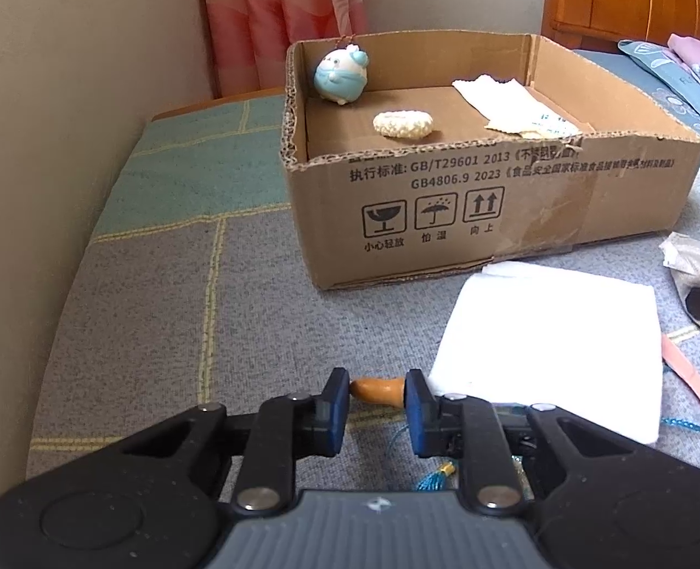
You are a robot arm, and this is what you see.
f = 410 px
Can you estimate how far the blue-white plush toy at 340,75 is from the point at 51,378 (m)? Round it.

0.31 meters

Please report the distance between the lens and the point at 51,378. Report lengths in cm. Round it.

19 centimeters

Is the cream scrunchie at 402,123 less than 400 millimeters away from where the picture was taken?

yes

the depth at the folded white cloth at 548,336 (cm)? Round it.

15 centimeters

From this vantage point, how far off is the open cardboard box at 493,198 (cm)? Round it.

18 centimeters

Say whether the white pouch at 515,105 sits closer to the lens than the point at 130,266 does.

no

